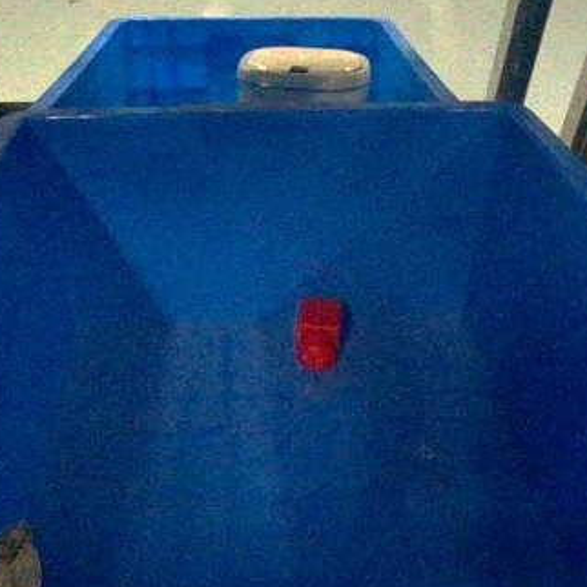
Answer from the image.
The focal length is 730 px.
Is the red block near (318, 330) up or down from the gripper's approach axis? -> down
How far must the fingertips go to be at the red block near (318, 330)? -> 444 millimeters
